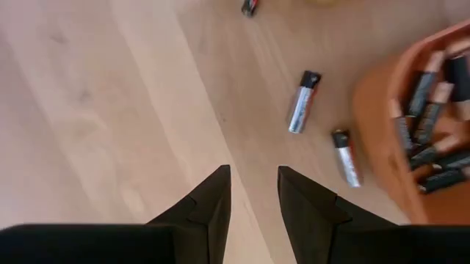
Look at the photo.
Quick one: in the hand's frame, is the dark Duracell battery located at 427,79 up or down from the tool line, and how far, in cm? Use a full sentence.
In the gripper's own frame, the vertical correction needed to align with the dark Duracell battery located at 427,79 is 3.3 cm up.
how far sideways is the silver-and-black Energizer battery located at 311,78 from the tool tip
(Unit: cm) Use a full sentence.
Lining my fingers up with the silver-and-black Energizer battery located at 311,78 takes a sideways move of 4.9 cm right.
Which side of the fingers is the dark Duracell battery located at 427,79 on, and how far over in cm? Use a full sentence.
Relative to the jaws, the side-to-side position of the dark Duracell battery located at 427,79 is 13.6 cm right.
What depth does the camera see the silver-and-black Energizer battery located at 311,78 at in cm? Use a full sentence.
The distance from the camera to the silver-and-black Energizer battery located at 311,78 is 19.0 cm.
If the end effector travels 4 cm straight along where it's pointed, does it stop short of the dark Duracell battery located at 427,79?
Yes
